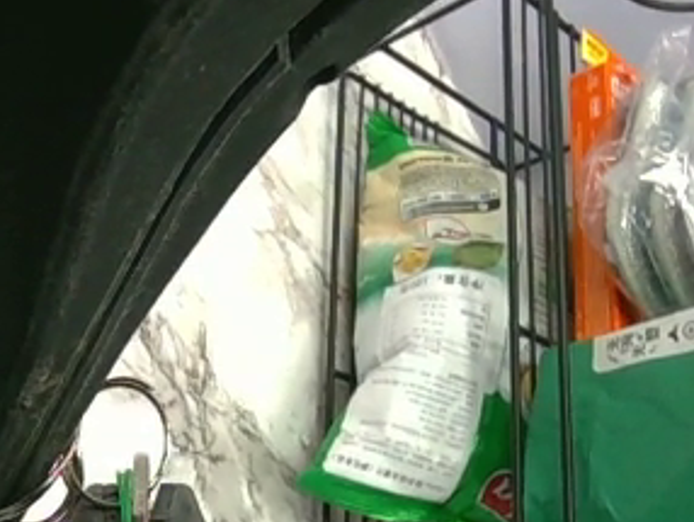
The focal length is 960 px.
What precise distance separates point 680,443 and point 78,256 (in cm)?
38.3

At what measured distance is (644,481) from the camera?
1.440 ft

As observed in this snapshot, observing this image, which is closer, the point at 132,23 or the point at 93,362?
the point at 132,23

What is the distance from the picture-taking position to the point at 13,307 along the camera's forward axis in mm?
109

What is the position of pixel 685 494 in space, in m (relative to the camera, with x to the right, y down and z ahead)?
(0.143, 0.100, 0.425)

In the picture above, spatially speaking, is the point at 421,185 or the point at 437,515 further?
the point at 421,185

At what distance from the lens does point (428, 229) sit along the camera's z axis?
59.8 centimetres

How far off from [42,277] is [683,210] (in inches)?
17.71

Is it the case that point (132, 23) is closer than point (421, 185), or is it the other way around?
point (132, 23)

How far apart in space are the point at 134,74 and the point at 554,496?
0.415 metres

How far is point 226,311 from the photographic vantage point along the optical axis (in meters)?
0.555

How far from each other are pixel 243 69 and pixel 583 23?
0.671 meters

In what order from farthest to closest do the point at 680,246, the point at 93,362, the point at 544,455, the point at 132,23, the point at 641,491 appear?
the point at 680,246, the point at 544,455, the point at 641,491, the point at 93,362, the point at 132,23

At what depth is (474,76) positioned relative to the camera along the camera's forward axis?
2.569 feet

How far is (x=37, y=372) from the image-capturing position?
0.109 m

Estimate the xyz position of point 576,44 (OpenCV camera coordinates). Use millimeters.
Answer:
(137, -130, 634)

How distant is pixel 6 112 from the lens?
0.342 ft

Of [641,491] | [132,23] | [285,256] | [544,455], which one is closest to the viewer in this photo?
[132,23]

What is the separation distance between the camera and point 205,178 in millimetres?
111

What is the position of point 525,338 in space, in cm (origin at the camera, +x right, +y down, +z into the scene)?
(9.2, 4.2, 52.2)

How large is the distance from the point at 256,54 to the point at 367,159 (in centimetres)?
55.2

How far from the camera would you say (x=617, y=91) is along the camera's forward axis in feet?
1.972
